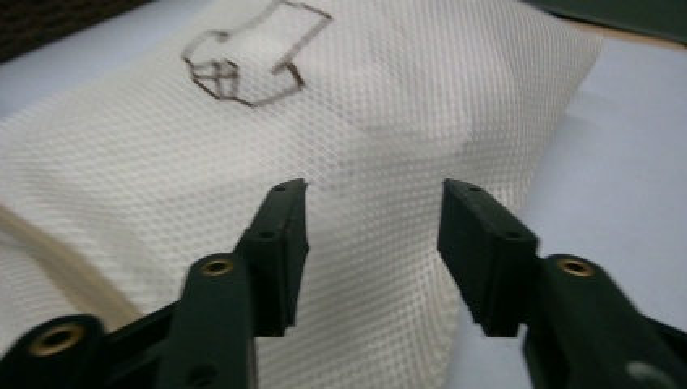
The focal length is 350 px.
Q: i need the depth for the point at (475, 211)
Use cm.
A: 8.3
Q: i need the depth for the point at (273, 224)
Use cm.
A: 7.9
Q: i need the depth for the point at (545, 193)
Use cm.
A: 20.5
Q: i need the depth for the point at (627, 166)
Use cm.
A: 22.1
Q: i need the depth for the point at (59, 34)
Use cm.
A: 32.6
